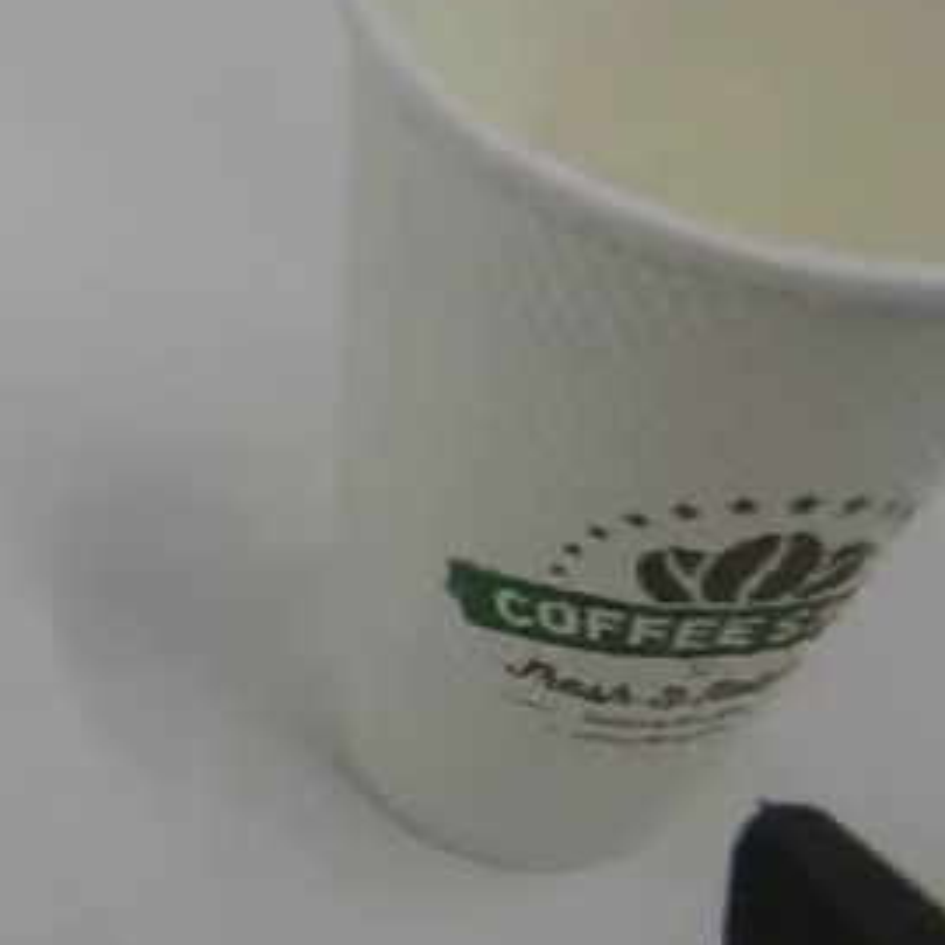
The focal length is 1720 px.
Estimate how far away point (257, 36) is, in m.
0.396
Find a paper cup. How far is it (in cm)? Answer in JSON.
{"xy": [754, 148], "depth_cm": 22.8}
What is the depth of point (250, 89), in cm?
38.0
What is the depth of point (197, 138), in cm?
36.3
